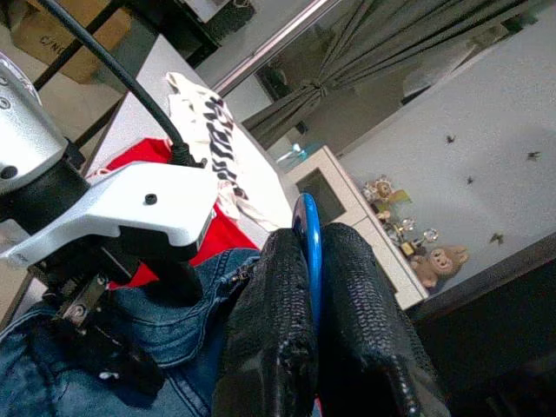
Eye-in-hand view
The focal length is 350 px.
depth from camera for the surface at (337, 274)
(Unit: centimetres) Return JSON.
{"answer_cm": 7.0}
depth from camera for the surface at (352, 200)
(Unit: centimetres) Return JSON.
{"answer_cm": 138.9}
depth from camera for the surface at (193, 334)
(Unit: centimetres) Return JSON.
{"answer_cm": 23.2}
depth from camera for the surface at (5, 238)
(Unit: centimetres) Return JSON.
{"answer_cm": 17.1}
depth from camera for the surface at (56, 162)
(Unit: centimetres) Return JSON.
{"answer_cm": 17.5}
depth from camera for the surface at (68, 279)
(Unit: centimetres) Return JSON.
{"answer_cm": 17.9}
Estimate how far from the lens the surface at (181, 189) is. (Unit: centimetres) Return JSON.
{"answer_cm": 16.9}
